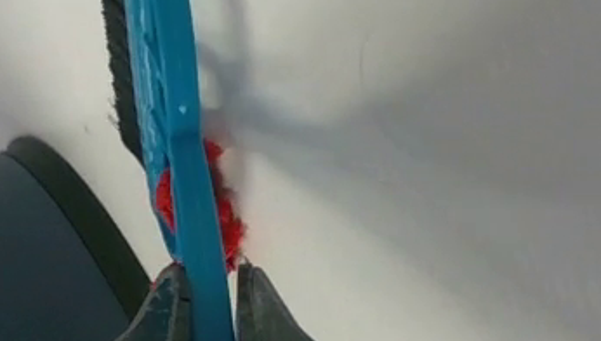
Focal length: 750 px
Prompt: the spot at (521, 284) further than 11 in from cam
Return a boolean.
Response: False

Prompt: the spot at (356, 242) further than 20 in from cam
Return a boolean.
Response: False

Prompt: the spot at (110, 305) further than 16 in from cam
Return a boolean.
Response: False

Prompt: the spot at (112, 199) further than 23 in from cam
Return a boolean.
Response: False

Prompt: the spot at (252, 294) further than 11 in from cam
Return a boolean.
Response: False

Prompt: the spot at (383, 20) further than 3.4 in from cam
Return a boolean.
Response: True

